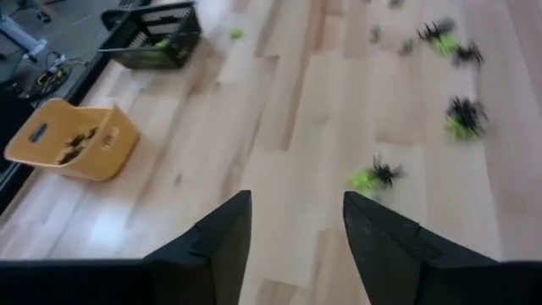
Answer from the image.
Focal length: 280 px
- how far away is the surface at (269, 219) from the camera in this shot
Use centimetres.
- 26.1cm
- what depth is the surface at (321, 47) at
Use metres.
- 0.365m
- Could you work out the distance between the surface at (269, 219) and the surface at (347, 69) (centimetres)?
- 20.0cm
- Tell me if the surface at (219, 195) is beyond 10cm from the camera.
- yes
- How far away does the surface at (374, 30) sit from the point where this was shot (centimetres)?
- 34.8cm
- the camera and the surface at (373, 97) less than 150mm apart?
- no
